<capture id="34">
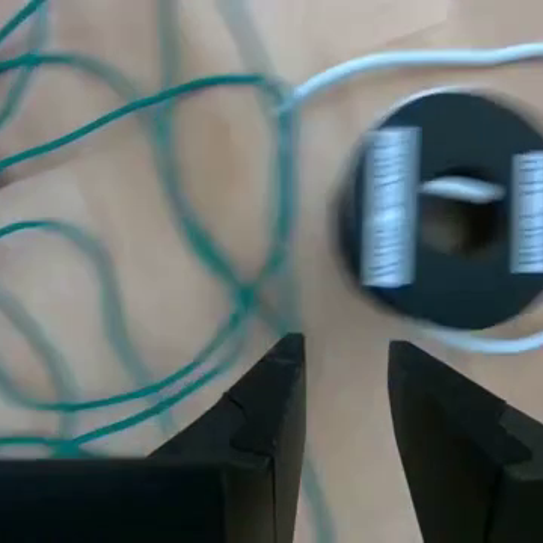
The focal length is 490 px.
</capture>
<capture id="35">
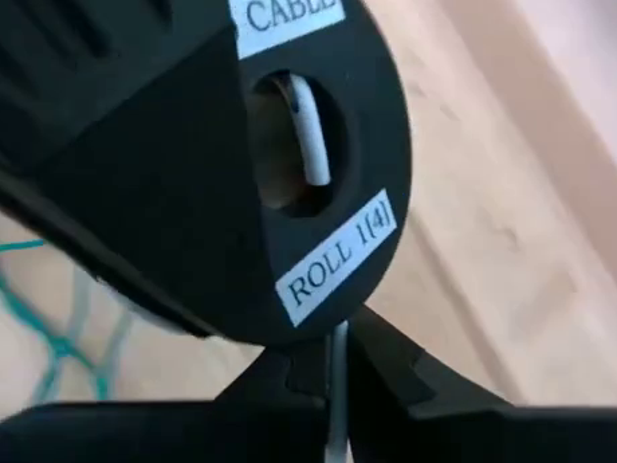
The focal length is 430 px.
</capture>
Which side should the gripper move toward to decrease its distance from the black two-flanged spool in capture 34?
Right

